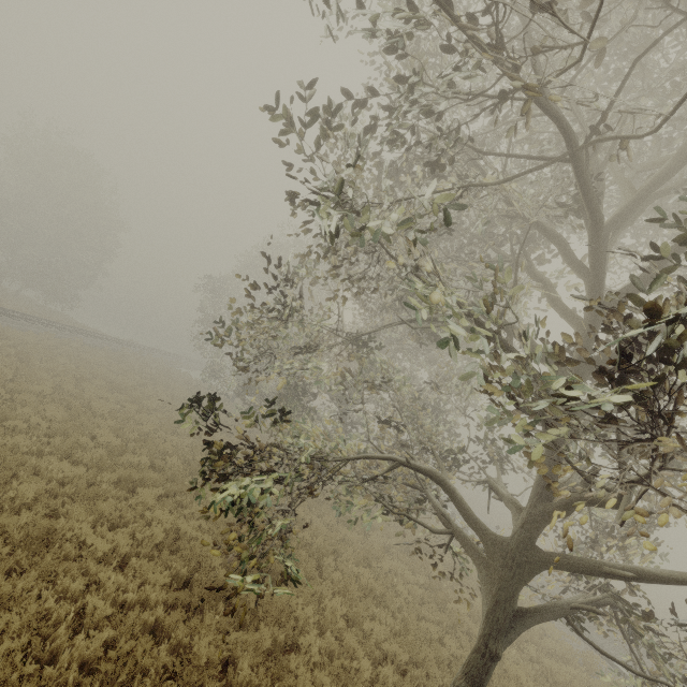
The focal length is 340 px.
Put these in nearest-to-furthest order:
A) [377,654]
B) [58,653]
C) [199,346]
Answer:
[58,653]
[377,654]
[199,346]

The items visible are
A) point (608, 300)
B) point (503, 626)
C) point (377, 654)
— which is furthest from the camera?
point (377, 654)

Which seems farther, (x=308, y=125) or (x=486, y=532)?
(x=486, y=532)

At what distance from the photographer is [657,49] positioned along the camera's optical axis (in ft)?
22.1

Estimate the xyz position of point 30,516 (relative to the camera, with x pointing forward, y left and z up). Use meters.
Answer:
(6.35, 5.78, -3.20)

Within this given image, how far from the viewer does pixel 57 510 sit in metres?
7.21

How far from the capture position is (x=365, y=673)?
20.0ft

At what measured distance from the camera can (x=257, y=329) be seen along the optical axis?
8.40 metres

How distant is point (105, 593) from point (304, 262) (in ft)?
25.1

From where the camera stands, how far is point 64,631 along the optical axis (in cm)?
457

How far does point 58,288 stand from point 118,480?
34537 millimetres

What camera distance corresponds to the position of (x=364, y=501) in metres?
7.46

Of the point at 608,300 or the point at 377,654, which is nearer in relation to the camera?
the point at 608,300

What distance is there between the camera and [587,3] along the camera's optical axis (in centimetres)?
407

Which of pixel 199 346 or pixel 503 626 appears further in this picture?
pixel 199 346

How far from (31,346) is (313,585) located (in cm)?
1957

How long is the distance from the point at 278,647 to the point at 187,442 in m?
10.1

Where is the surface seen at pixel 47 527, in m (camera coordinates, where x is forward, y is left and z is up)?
(6.62, 5.70, -3.55)

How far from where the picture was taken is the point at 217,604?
266 inches

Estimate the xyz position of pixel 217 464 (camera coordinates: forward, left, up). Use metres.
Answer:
(5.93, 2.18, -2.08)

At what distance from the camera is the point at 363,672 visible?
618 centimetres

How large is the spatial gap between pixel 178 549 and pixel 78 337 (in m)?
26.9

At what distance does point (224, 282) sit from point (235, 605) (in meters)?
28.7
